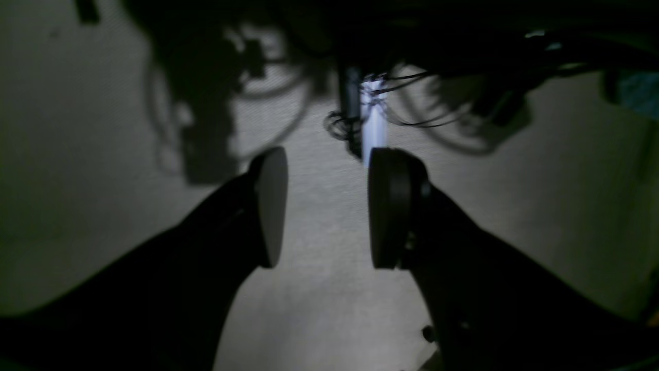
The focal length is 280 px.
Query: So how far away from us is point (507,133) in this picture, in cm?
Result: 21.6 centimeters
